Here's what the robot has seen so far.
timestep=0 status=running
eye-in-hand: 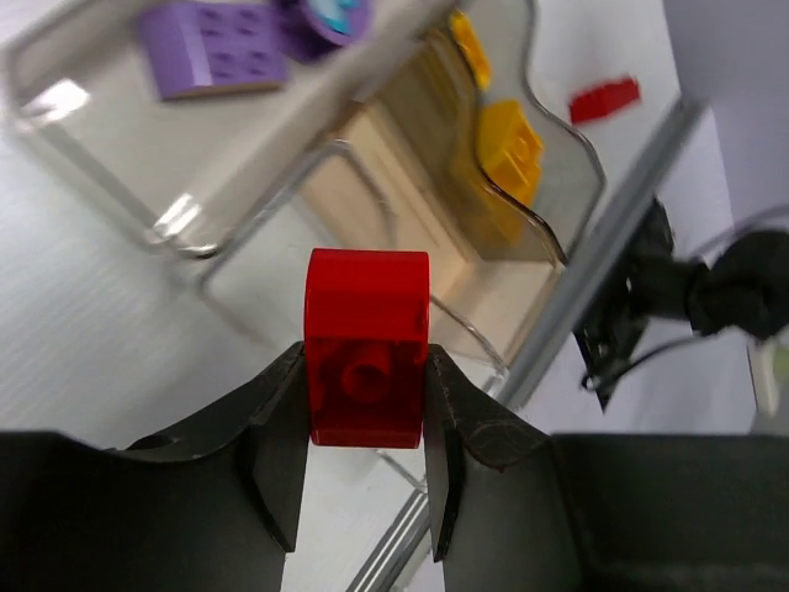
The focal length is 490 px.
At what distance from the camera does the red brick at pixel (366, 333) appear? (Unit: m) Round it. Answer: 0.13m
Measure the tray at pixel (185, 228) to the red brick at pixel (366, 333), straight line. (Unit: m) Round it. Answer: 0.13m
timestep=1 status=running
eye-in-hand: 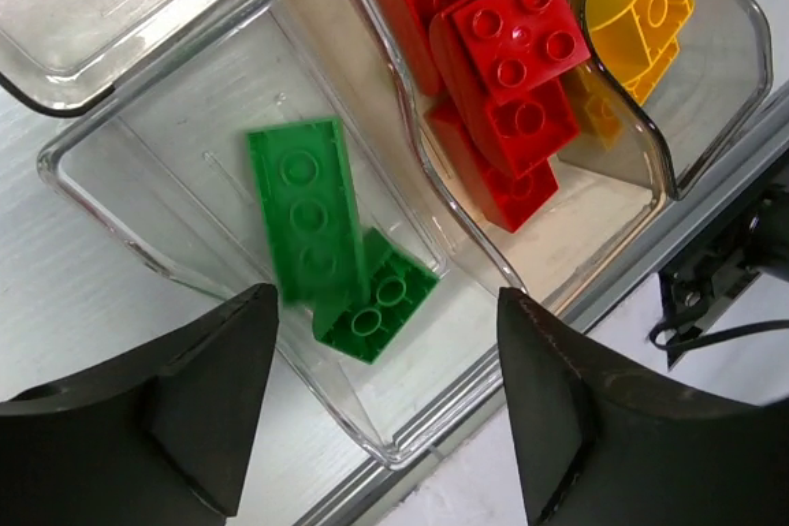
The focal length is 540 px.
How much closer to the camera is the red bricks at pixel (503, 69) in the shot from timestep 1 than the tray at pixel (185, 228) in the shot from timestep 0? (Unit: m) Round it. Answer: 0.06m
